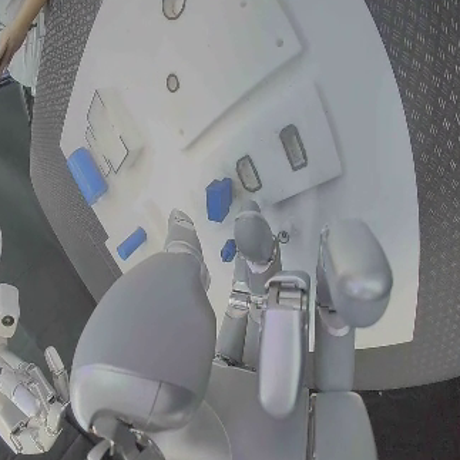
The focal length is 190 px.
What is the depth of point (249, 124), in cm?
12.1
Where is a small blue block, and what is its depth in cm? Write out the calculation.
Position in the image: (133, 241)
Edges: (119, 255), (144, 230)
Size in pixels = √((144 - 119)² + (255 - 230)²) = 35 px
Real size ≈ 3.9 cm
Distance = focal length × real size / size in pixels = 190 × 3.9 / 35 = 21.2 cm
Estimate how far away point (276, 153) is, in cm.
11.9
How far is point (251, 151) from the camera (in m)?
0.13
